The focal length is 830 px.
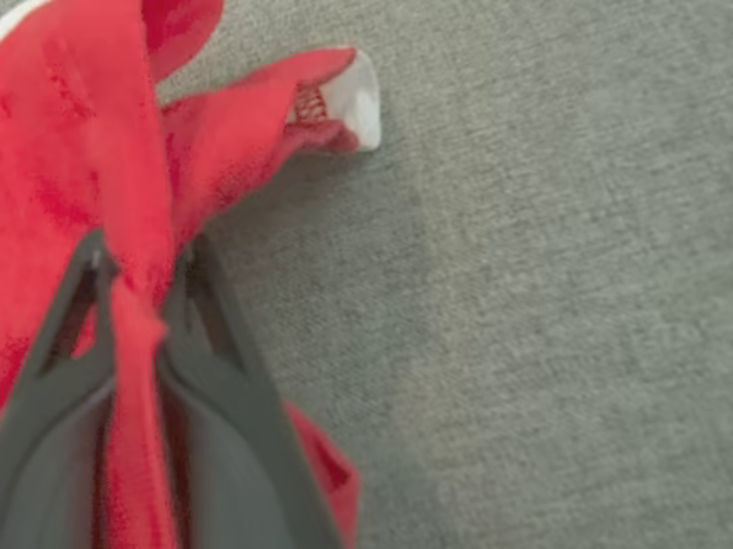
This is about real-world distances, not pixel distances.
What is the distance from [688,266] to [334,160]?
2.37 inches

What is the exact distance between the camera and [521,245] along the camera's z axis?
15.5cm

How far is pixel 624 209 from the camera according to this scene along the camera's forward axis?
0.155 metres

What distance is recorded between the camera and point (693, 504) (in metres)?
0.139

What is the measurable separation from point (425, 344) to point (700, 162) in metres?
0.053

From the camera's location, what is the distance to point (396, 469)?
0.479 ft

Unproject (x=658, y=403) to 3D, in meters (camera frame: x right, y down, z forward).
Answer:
(0.042, 0.018, 0.144)

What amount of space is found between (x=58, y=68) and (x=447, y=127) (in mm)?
82

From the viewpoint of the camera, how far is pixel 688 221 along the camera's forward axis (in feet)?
0.499

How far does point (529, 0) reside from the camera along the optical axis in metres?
0.173

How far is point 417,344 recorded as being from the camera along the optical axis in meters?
0.152

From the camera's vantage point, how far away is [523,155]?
0.161 m

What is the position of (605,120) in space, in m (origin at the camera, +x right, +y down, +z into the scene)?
(0.040, -0.027, 0.161)

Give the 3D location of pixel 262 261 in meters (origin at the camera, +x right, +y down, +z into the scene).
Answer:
(-0.019, -0.002, 0.162)

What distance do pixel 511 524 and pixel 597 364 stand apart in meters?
0.028

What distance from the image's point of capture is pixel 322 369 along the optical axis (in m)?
0.153
